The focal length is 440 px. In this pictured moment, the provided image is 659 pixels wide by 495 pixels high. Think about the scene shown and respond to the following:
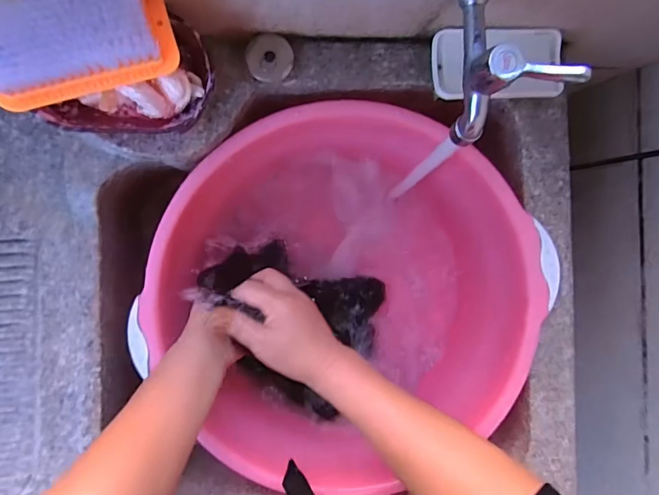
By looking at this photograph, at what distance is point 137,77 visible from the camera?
33.4cm

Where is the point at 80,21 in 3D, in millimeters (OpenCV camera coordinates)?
(-168, -152, 295)

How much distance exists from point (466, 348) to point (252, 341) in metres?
0.30

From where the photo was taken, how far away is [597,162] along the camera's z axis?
2.216 ft

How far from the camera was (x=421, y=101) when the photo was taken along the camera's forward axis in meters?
0.48

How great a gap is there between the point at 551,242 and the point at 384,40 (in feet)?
0.91

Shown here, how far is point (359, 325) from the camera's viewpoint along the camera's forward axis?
61.4cm

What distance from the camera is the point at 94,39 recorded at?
0.30 metres

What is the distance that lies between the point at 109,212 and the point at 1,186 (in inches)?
5.06

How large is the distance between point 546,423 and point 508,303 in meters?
0.14

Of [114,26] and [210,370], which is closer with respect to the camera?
[114,26]

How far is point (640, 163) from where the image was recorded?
0.60 metres

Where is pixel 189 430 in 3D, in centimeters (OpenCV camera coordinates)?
(-12.5, 16.3, 39.8)

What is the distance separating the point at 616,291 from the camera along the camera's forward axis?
0.66 m

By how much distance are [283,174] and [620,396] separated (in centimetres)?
59.1

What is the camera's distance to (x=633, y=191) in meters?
0.62

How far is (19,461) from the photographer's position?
452mm

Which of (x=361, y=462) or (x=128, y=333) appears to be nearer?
(x=128, y=333)

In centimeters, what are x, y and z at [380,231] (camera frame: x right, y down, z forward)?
(7.4, -2.4, 63.2)

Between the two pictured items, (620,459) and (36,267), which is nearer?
(36,267)

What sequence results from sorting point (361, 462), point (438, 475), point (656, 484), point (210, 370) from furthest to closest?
point (656, 484), point (361, 462), point (210, 370), point (438, 475)

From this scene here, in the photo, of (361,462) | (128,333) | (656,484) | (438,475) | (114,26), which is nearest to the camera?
(114,26)

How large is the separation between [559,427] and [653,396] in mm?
206
